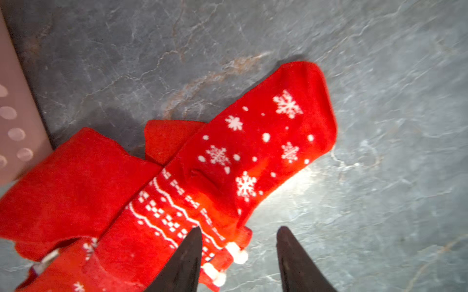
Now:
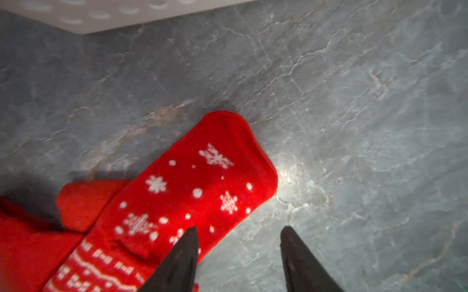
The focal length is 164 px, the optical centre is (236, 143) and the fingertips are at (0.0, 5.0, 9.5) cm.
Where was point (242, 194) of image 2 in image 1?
[303, 145]
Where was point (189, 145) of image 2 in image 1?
[263, 92]
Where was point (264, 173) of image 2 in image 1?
[327, 126]
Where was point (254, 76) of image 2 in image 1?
[327, 34]
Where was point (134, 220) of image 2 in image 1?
[215, 151]
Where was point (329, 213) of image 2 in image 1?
[377, 174]
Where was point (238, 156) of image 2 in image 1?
[308, 105]
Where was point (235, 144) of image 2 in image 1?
[308, 93]
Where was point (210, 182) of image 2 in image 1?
[277, 130]
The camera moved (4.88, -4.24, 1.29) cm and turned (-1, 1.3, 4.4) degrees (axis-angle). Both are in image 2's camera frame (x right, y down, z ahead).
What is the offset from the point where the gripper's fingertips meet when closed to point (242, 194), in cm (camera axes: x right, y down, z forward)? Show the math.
Match in image 1: (303, 145)
Lens distortion: small
With the camera's turn undone = (303, 145) rotated by (1, -1.3, -4.4) degrees = (299, 137)
Parallax in x = 299 - 242 = 57 px
Pixels from centre = 299 - 236 = 63 px
Depth = (focal length * move right - pixels from centre * move ahead) / parallax = (164 * 4.88 - 63 * 1.29) / 57 = (800.32 - 81.27) / 57 = 719.05 / 57 = 12.6 cm
Right of the camera ~ 0.5 cm
Down from the camera ~ 3.6 cm
Offset = (right, down, depth) - fingertips = (0.5, 3.6, 12.6) - (0.0, 5.0, 9.5) = (0.5, -1.4, 3.1) cm
Between the fingers? no
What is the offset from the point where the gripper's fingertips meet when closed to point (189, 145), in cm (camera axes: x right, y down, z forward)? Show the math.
Match in image 1: (263, 92)
Lens distortion: small
With the camera's turn undone = (263, 92) rotated by (1, -1.3, -4.4) degrees = (255, 87)
Parallax in x = 255 - 189 = 66 px
Pixels from centre = 255 - 236 = 19 px
Depth = (focal length * move right - pixels from centre * move ahead) / parallax = (164 * 4.88 - 19 * 1.29) / 66 = (800.32 - 24.51) / 66 = 775.81 / 66 = 11.8 cm
Right of the camera = (x - centre x) * depth / focal length = (189 - 236) * 11.8 / 164 = -3.4 cm
Down from the camera = (y - centre y) * depth / focal length = (145 - 143) * 11.8 / 164 = 0.1 cm
Offset = (right, down, depth) - fingertips = (-3.4, 0.1, 11.8) - (0.0, 5.0, 9.5) = (-3.4, -4.9, 2.3) cm
Between the fingers? no
